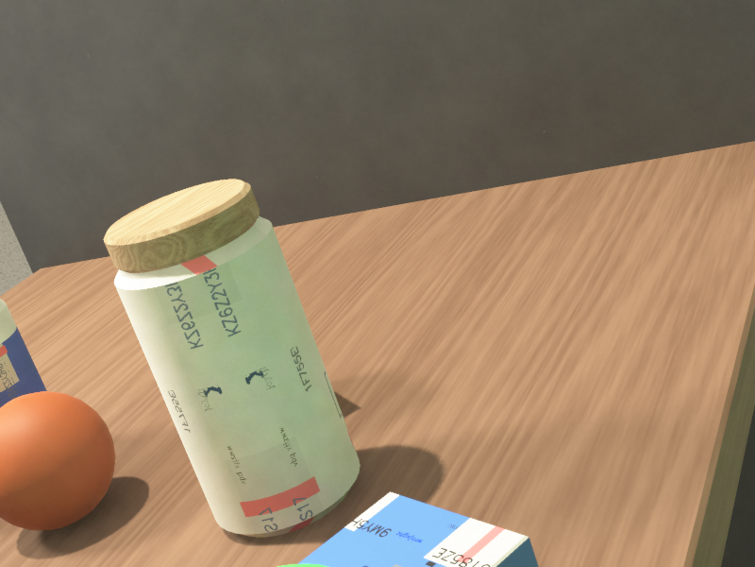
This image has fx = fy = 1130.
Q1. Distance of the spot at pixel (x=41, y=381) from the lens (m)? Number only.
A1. 0.608

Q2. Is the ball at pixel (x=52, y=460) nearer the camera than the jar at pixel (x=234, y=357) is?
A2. Nope

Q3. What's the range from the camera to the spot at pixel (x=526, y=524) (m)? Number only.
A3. 0.429

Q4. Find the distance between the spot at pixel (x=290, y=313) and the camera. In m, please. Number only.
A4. 0.460

